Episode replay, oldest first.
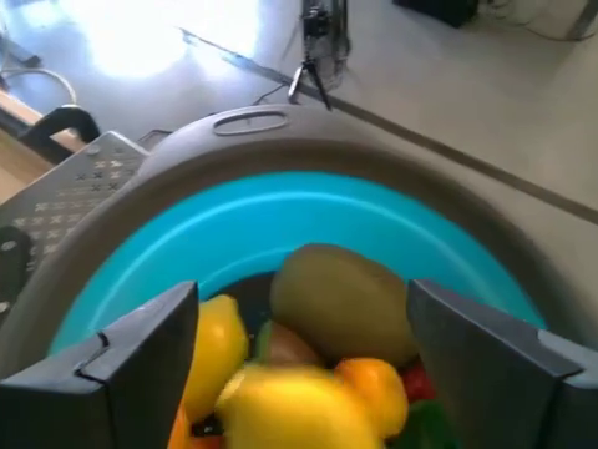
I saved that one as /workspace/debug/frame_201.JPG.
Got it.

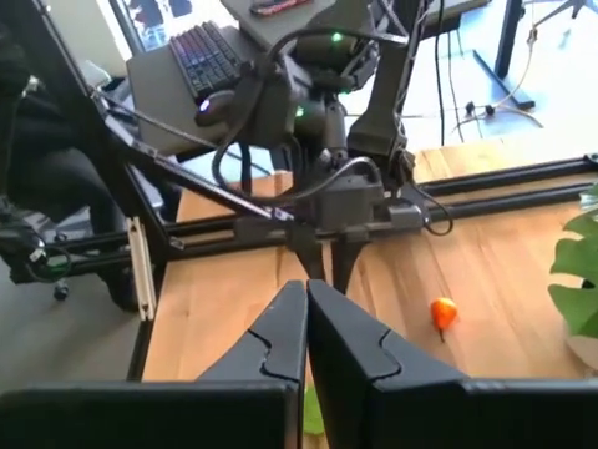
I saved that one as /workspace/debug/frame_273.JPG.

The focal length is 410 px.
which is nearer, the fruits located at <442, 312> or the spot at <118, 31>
Should be the fruits located at <442, 312>.

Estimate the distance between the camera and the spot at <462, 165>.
The depth is 70.5 centimeters.

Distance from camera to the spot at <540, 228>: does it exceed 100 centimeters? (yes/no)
No

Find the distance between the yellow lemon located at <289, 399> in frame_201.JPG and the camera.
Looks like 11.8 centimeters.

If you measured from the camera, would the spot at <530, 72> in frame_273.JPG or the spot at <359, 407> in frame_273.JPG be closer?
I'd say the spot at <359, 407> in frame_273.JPG.

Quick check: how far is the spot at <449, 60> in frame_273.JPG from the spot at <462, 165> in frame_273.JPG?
About 229.3 centimeters.

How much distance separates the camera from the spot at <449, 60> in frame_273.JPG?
266.9 centimeters.

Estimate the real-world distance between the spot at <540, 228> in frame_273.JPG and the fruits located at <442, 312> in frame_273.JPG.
It's about 21.5 centimeters.

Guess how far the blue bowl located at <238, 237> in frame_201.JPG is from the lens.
The camera is 19.2 centimeters from the blue bowl located at <238, 237> in frame_201.JPG.

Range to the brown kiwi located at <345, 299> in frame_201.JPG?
It's roughly 16.8 centimeters from the lens.

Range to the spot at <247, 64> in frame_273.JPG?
33.4 centimeters or so.

